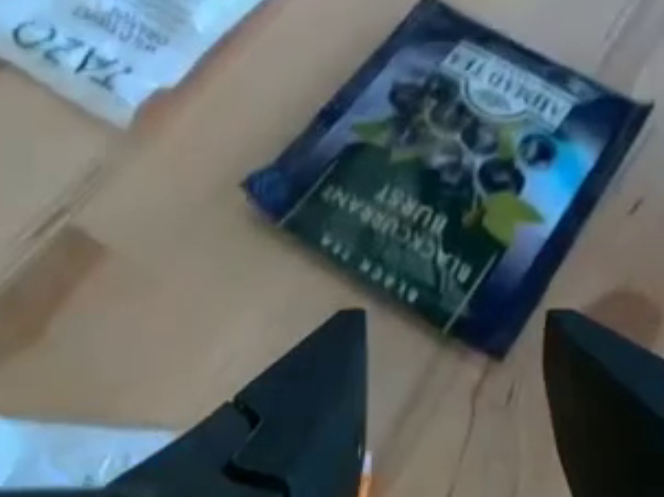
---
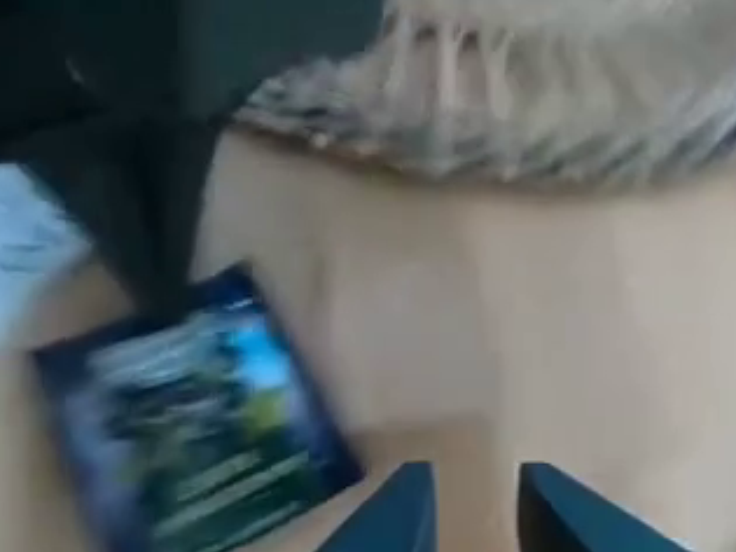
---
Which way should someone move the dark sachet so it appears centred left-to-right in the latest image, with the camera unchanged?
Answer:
right
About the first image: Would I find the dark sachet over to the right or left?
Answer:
right
